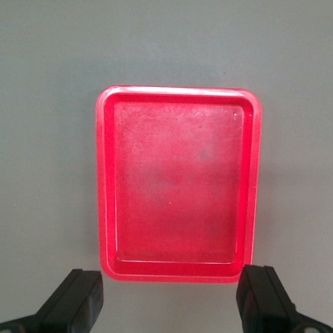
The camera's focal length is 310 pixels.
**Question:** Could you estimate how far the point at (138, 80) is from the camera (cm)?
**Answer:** 52.3 cm

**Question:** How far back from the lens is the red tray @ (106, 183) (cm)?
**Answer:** 52.9 cm

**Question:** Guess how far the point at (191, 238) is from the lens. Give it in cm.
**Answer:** 55.6 cm

